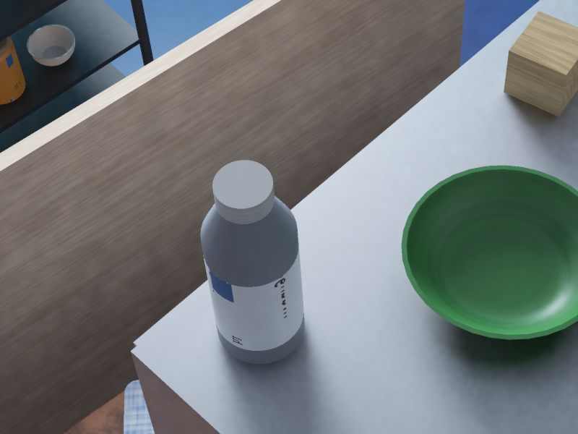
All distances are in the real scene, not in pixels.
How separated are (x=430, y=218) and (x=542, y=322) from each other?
0.091 m

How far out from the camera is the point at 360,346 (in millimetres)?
755

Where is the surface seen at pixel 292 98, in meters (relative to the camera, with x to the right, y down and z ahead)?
(0.005, -0.145, 1.620)

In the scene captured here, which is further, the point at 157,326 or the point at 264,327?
the point at 157,326

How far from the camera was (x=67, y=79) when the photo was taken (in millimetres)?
2277

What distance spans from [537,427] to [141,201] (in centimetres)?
89.8

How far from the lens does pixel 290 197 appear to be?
176.8 centimetres

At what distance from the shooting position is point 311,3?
1.520 m

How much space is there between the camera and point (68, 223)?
1.490 m

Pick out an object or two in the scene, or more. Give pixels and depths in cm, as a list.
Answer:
- bowl (496, 252): 78.2 cm
- bottle (253, 265): 67.3 cm

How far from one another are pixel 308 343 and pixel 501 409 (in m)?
0.114

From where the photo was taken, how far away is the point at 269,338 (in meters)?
0.729

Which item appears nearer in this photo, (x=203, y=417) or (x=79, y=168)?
(x=203, y=417)

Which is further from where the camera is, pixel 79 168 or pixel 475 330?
pixel 79 168

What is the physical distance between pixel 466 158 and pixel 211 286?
206mm

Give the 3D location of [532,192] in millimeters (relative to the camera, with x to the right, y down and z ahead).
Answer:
(144, -14, 791)

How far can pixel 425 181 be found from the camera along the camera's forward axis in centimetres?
82.0

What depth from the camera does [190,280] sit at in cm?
174.0
